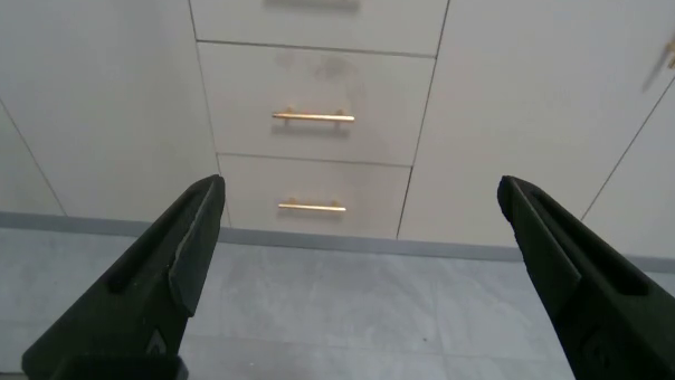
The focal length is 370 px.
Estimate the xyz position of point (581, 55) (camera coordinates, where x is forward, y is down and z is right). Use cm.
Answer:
(58.9, -21.6, 39.2)

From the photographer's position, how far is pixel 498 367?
0.768 metres

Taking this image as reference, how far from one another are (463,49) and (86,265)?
97.5cm

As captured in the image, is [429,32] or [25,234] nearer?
[429,32]

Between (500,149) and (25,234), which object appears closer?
(500,149)

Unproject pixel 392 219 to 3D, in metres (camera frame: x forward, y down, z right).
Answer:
(0.832, 0.067, 0.125)

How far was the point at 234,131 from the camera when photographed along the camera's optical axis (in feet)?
2.339

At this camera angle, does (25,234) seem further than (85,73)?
Yes

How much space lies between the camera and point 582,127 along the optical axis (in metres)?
0.668

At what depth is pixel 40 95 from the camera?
69.8cm

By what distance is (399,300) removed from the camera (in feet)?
2.871

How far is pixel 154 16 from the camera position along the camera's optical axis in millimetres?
583

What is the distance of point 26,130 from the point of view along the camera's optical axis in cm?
75.5

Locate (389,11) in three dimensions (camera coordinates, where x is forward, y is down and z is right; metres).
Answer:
(0.565, -0.273, 0.080)

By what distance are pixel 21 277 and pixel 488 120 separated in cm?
110.4

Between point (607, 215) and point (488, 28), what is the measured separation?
0.519 metres

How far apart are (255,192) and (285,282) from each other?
0.240 metres

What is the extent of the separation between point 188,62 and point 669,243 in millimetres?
1096

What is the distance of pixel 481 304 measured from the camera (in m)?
0.879

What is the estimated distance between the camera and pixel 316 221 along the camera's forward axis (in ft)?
2.799

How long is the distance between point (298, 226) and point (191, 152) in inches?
11.31
